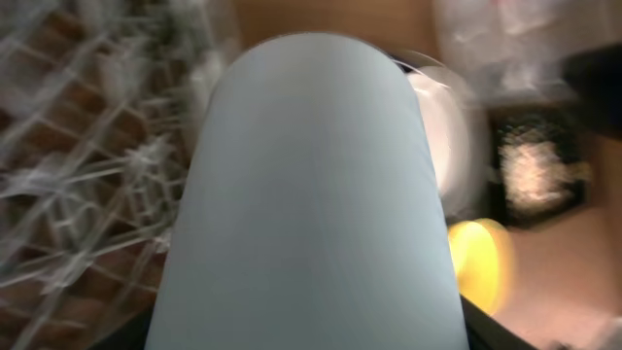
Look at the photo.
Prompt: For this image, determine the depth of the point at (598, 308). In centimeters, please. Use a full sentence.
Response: Looking through the camera, the point at (598, 308) is about 65.5 centimeters away.

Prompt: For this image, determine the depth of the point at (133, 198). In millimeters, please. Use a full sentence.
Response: From where the picture was taken, the point at (133, 198) is about 245 millimeters away.

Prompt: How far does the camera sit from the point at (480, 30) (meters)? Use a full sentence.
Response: From where the picture was taken, the point at (480, 30) is about 0.425 meters away.

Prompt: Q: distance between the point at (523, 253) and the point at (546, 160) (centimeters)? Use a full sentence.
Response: The segment joining the point at (523, 253) and the point at (546, 160) has a length of 18.5 centimeters.

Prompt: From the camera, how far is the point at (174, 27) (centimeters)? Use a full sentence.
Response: From the lens, the point at (174, 27) is about 27.8 centimeters away.

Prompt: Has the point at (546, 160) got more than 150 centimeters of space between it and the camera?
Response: no

